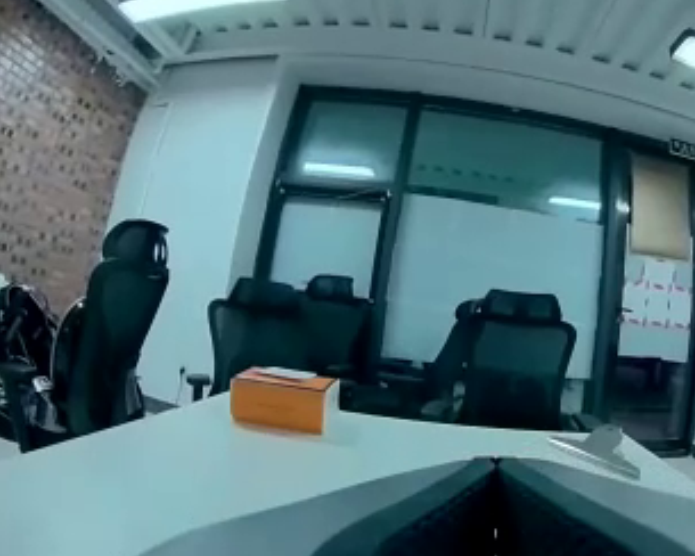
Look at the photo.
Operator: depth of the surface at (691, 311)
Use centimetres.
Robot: Somewhere near 166.5cm.
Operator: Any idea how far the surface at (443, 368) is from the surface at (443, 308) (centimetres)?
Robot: It's about 48.7cm.
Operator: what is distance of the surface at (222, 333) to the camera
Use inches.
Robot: Its depth is about 65.9in.
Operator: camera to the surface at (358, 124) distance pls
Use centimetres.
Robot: I'd say 260.8cm.
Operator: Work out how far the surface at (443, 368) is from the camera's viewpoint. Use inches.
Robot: About 75.0in from the camera.
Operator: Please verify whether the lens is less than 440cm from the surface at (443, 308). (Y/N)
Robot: Y
